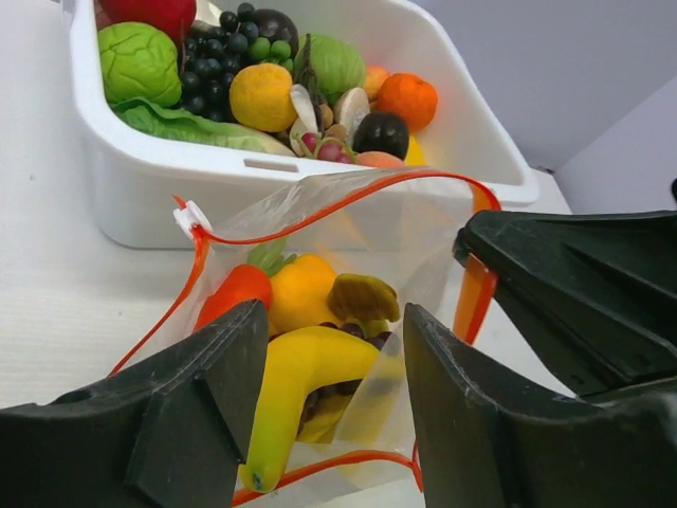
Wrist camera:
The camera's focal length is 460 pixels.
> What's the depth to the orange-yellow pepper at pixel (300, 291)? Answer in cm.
30.5 cm
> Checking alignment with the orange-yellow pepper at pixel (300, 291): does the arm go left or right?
left
